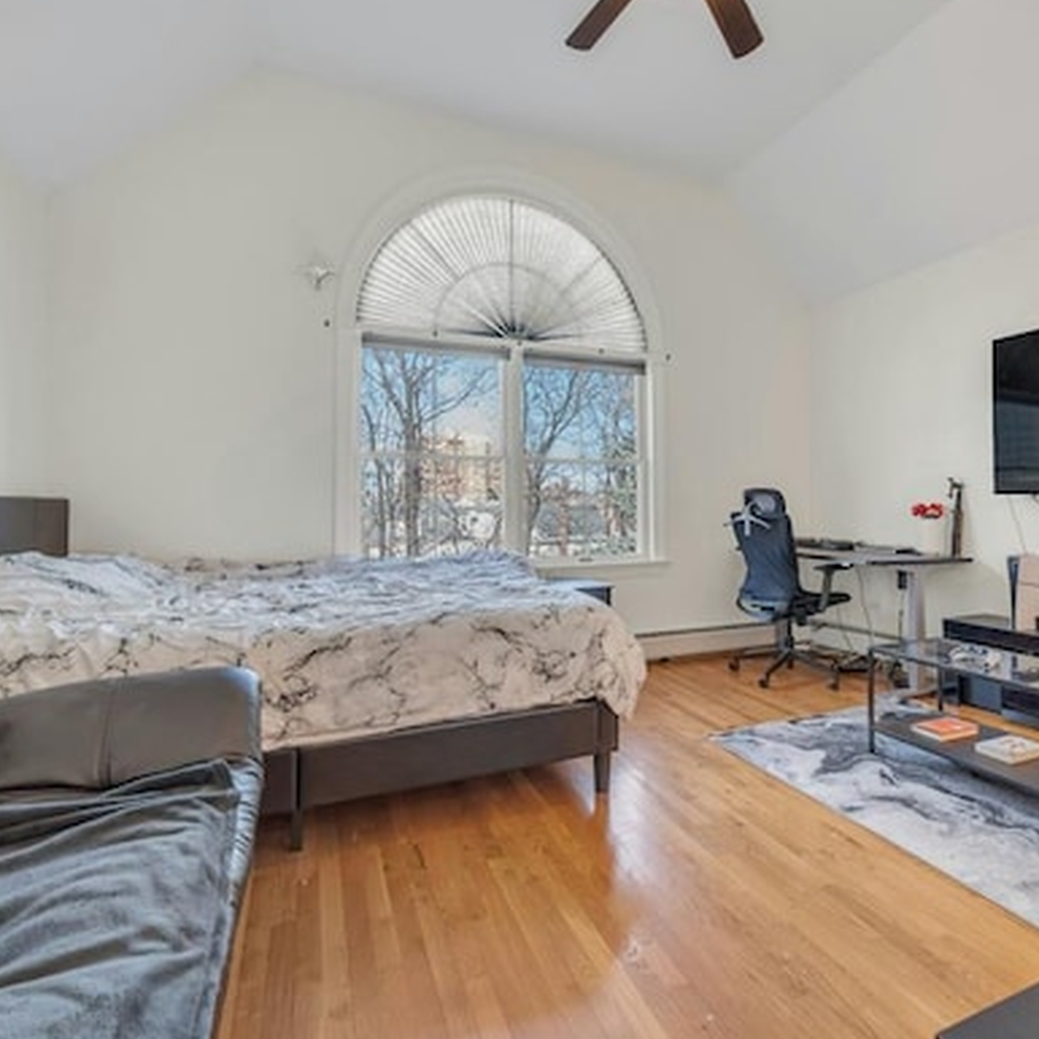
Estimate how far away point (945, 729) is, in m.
2.63
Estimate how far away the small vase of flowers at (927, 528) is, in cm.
405.5
